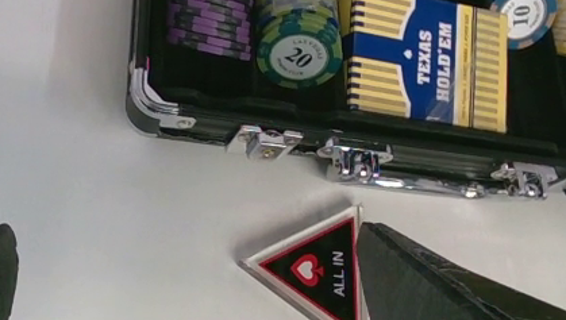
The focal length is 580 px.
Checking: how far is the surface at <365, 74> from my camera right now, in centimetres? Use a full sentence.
Relative to the camera, the surface at <365, 74> sits at a depth of 29.1 centimetres.
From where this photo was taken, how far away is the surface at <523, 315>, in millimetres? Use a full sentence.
From the lens, the surface at <523, 315> is about 93 millimetres away.
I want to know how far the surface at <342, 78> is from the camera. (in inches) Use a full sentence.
In camera coordinates, the surface at <342, 78> has a depth of 11.4 inches.
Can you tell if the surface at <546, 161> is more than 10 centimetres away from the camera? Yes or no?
yes
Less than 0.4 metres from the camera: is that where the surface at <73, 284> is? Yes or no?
yes
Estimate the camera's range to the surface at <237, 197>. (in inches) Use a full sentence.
From the lens, the surface at <237, 197> is about 10.7 inches away.
